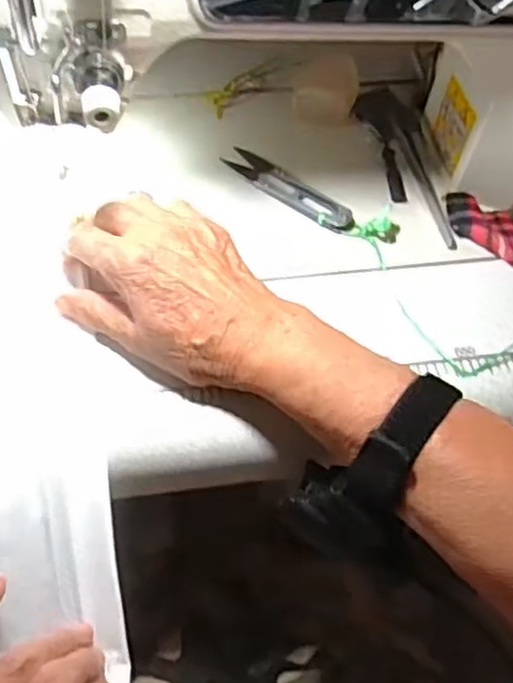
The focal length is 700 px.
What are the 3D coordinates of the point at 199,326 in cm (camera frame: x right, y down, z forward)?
(-2.8, -0.8, 34.5)

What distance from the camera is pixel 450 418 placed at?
0.32m

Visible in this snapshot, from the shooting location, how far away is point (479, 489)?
0.985 ft

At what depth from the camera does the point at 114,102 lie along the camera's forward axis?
1.029 feet

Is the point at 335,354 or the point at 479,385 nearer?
the point at 335,354

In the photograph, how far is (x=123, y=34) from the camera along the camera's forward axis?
0.31 meters

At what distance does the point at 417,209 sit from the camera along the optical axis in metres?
0.45

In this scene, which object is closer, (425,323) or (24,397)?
(24,397)

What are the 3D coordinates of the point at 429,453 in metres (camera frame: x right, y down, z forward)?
(0.074, 0.047, 0.310)

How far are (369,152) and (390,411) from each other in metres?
0.23

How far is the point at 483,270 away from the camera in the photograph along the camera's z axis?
1.410 ft

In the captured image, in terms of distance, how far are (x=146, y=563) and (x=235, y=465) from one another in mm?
522

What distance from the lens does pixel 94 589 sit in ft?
1.12

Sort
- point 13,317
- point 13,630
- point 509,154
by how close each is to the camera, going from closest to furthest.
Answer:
point 13,630 < point 13,317 < point 509,154

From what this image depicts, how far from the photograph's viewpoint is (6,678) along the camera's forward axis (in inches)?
11.30

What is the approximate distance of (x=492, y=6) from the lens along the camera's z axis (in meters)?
0.32

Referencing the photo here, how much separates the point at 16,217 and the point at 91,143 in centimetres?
7.8

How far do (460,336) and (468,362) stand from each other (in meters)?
0.02

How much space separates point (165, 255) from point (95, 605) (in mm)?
171

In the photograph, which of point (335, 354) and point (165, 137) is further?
point (165, 137)

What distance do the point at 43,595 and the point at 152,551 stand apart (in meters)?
0.54

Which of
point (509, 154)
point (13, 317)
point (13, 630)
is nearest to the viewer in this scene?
point (13, 630)

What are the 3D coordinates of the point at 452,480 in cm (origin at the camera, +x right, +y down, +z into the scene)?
(8.1, 5.7, 30.4)
